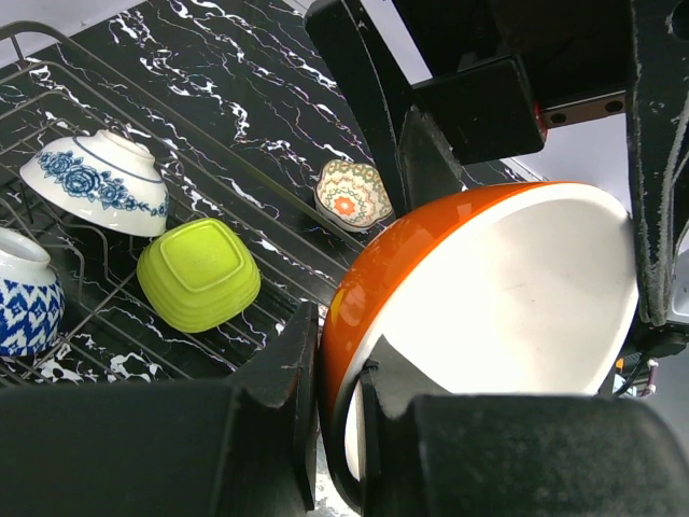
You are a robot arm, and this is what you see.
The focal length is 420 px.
Query: How wide is the lime green bowl at pixel (x=199, y=277), so I know how far to open the claw? A rough figure will do. Say it as you would aloud.
Result: Four inches
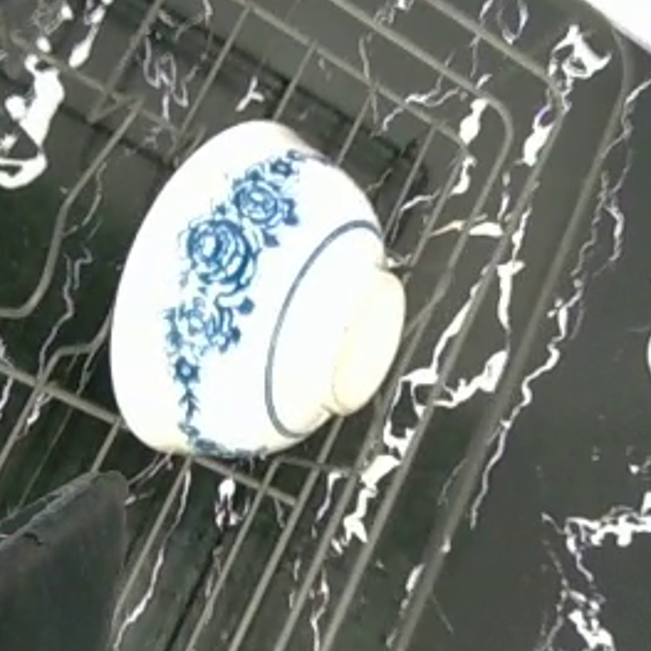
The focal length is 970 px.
Query: How wide is the bowl at pixel (x=258, y=310), so I know how far to open the claw? A rough figure will do. Say it as you would aloud.
Result: Four inches
